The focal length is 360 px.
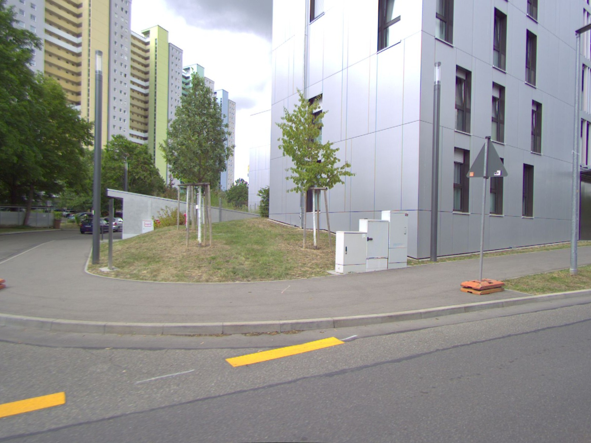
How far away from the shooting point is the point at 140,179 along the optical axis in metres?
52.0

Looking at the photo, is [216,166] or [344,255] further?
[216,166]

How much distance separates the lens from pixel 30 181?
36.6m

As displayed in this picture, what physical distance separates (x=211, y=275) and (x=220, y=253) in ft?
6.98

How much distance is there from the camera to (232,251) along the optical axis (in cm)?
1037

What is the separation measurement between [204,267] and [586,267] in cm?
1036

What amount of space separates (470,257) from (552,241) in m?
9.00

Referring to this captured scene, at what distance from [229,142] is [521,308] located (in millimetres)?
8683

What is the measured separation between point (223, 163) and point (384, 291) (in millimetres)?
6584

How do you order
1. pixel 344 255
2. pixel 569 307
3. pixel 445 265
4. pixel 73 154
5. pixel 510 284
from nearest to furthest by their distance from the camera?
pixel 569 307 → pixel 510 284 → pixel 344 255 → pixel 445 265 → pixel 73 154

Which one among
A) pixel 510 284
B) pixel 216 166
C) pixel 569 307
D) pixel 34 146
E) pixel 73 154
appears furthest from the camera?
pixel 73 154

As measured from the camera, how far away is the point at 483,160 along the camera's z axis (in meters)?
7.47

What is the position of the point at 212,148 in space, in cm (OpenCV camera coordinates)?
(-257, -217, 1114)

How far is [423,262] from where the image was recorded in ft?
34.6

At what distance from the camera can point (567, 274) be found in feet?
30.5

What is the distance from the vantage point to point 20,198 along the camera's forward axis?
4081cm

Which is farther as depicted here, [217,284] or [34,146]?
[34,146]

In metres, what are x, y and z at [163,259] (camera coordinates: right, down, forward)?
(-3.50, 0.97, 9.52)

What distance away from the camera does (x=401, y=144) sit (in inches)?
485

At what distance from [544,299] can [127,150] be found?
5613 cm

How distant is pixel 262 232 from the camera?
44.1ft

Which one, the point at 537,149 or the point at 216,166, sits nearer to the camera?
the point at 216,166

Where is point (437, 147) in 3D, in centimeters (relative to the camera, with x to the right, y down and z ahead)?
(487, -246, 1266)
